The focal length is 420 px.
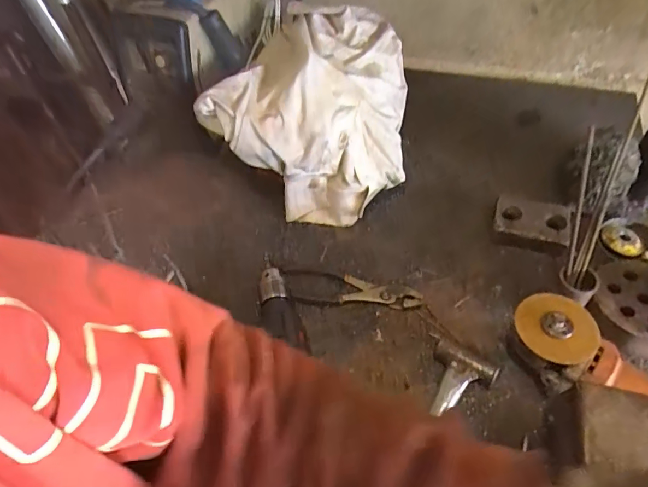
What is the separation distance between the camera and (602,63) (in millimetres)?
752

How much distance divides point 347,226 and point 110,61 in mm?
737

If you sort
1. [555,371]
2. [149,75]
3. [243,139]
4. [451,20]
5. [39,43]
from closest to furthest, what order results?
[555,371] → [243,139] → [149,75] → [451,20] → [39,43]

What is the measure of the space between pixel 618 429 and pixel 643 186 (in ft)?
1.358

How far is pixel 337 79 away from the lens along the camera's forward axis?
54.1cm

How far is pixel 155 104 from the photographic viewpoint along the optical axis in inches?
25.99

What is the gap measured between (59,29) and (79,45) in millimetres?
58

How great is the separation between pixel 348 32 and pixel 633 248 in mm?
479

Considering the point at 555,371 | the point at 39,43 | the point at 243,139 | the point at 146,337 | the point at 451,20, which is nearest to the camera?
the point at 146,337

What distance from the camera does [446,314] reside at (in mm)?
542

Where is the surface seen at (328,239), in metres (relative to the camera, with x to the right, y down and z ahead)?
(0.006, -0.006, 0.607)

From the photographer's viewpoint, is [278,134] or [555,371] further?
[278,134]

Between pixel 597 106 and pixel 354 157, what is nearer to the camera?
pixel 354 157

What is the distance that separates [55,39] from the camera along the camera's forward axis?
974mm

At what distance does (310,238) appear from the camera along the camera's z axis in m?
0.610

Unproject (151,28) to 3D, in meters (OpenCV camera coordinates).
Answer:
(-0.220, -0.274, 0.537)

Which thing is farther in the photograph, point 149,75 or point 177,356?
point 149,75

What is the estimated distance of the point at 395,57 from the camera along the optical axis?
1.976 ft

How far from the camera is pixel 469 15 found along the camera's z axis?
2.584ft

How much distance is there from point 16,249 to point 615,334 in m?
0.542

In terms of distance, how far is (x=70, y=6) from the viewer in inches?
36.23

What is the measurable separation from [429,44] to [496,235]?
43.3 cm

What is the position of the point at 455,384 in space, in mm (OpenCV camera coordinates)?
(147, 158, 470)
